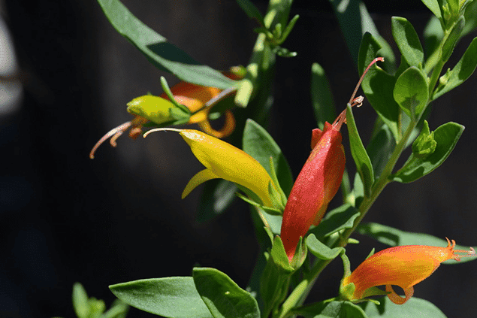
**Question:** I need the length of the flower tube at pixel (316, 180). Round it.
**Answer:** about 4 centimetres

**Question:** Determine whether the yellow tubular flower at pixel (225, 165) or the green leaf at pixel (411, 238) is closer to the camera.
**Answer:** the yellow tubular flower

